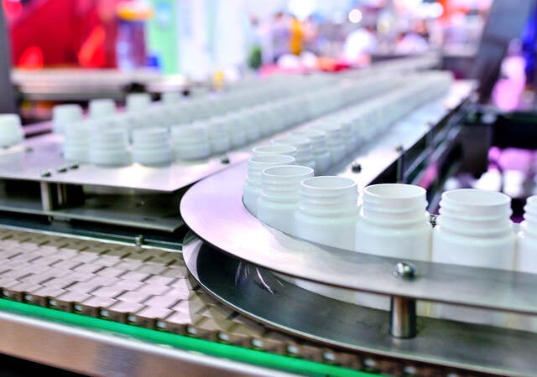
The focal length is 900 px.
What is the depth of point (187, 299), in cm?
54.0
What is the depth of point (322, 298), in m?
0.53
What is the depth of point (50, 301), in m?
0.55
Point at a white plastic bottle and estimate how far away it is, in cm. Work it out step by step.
Location: (474, 242)
Edges: (471, 321), (476, 190)
Apparent size = √((476 - 471)² + (321 - 190)²) = 131 px
Actual size ≈ 7.2 cm
Distance from the camera = focal length × actual size / apparent size = 900 × 7.2 / 131 = 49.5 cm
